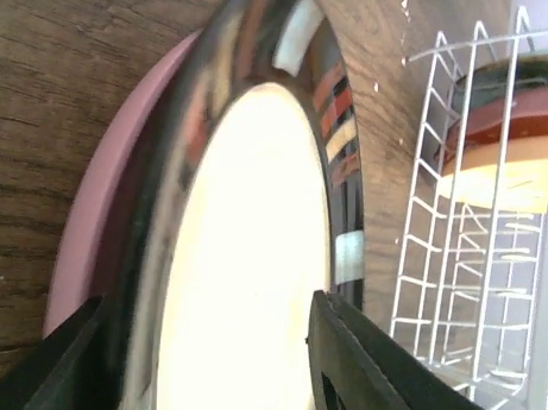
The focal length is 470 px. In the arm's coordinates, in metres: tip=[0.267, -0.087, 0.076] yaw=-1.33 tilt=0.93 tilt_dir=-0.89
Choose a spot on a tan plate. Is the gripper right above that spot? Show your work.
Tan plate: at (526, 175)
Spot straight below the gripper: (37, 257)
Offset right in the image: about 0.369 m
Offset up in the image: about -0.008 m (measured parallel to the ground, though from here the point appears above the landing spot)
Image right, in the arm's axes = (cos(yaw), sin(yaw)) = (cos(-1.33), sin(-1.33)) = (0.238, -0.971)
Image up, in the arm's axes = (-sin(yaw), cos(yaw)) = (0.971, 0.238)
Move = offset right * image right + offset up * image up = 0.369 * (0.238, -0.971) + (-0.008) * (0.971, 0.238) = (0.080, -0.360) m
Target = tip + move = (0.267, -0.087) + (0.080, -0.360) = (0.347, -0.447) m
Length of the move = sqrt(0.080^2 + (-0.360)^2) = 0.369 m
Lined up (within 0.02 m)? 0.369 >= 0.02, so no
